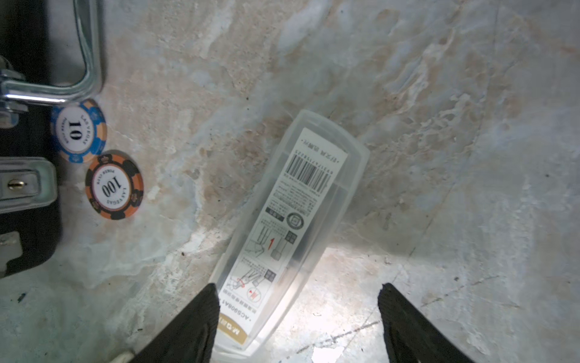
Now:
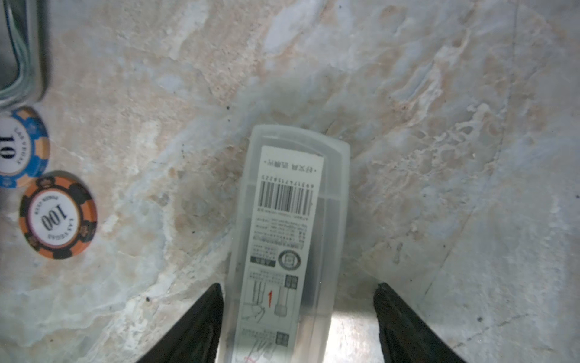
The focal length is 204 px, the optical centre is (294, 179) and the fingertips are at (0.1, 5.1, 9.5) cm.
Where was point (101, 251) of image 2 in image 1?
[147, 214]
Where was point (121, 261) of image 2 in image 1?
[162, 223]
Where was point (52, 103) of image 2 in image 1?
[108, 95]
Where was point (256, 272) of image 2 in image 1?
[266, 220]
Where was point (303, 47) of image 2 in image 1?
[309, 47]
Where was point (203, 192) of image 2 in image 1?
[227, 168]
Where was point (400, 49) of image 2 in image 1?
[392, 47]
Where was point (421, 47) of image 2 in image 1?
[411, 45]
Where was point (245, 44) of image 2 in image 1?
[262, 45]
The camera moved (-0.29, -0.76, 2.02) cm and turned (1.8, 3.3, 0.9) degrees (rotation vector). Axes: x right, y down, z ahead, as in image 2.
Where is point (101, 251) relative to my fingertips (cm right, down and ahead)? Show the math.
Same point in image 1: (147, 214)
Lens distortion: small
With the camera's turn undone = (147, 214) rotated by (-1.8, -3.3, -0.9) degrees = (128, 225)
Parallax in x = 128 - 101 = 27 px
Pixels from centre = 128 - 294 = -166 px
Depth = (focal length · move right - pixels from centre · move ahead) / parallax = (204 · (-0.29) - (-166) · 2.02) / 27 = (-59.16 - (-335.32)) / 27 = 276.16 / 27 = 10.2 cm
Right of the camera ≈ -9.7 cm
Down from the camera ≈ 3.4 cm
From the fingertips = (right, down, depth) - fingertips = (-9.7, 3.4, 10.2) - (0.1, 5.1, 9.5) = (-9.8, -1.7, 0.7) cm
Between the fingers? no
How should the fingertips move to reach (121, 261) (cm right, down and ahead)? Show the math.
Same point in image 1: (162, 223)
Lens distortion: small
With the camera's turn undone = (162, 223) rotated by (-1.8, -3.3, -0.9) degrees = (144, 234)
Parallax in y = 234 - 261 = -27 px
Pixels from centre = 234 - 179 = 55 px
Depth = (focal length · move down - pixels from centre · move ahead) / parallax = (204 · (-0.76) - 55 · 2.02) / (-27) = (-155.04 - 111.1) / (-27) = -266.14 / (-27) = 9.9 cm
Right of the camera ≈ -8.4 cm
Down from the camera ≈ 3.7 cm
From the fingertips = (right, down, depth) - fingertips = (-8.4, 3.7, 9.9) - (0.1, 5.1, 9.5) = (-8.5, -1.4, 0.4) cm
Between the fingers? no
